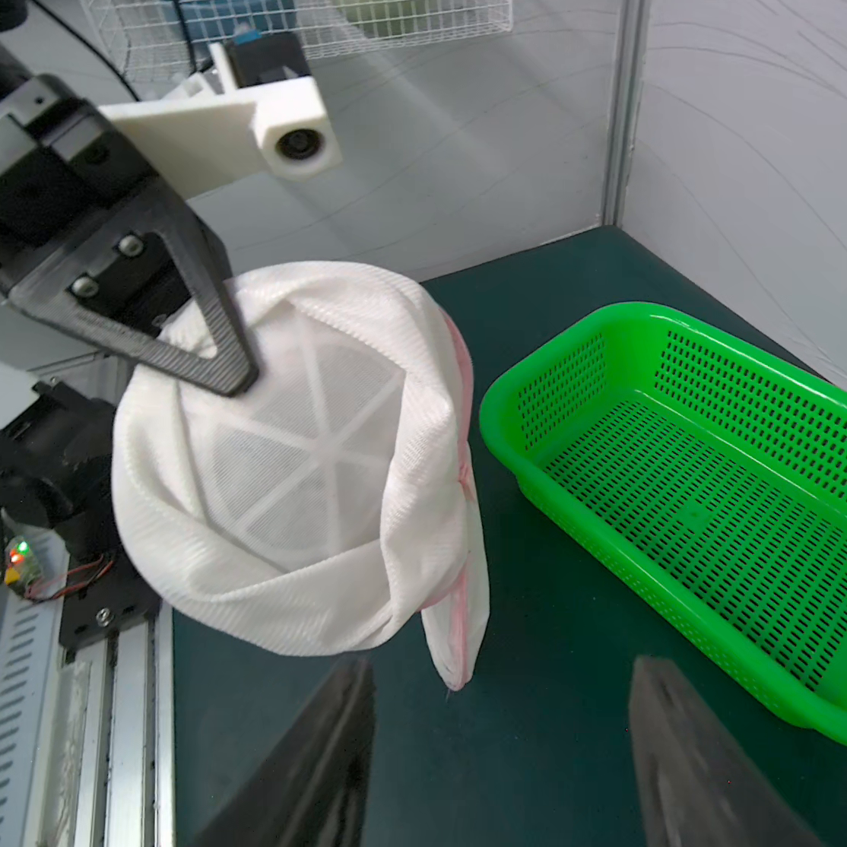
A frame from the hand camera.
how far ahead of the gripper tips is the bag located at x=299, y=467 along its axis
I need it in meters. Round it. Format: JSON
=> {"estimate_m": 0.08}
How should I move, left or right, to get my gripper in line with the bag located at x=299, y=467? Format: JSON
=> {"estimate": "left"}
